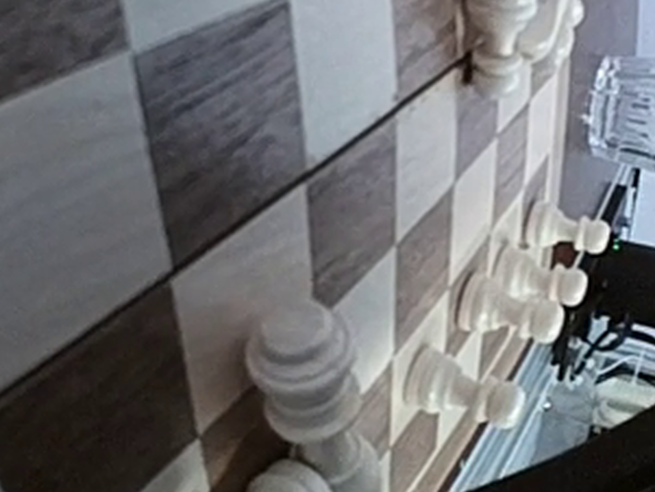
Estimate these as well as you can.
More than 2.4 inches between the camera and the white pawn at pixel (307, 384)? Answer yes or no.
yes

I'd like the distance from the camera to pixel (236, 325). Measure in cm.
~10.4 centimeters

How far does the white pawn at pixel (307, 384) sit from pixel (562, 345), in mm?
~443 millimeters

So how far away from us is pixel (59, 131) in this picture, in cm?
~6.9 centimeters

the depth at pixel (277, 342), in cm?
~9.9 centimeters

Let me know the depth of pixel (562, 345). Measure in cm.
~50.4 centimeters

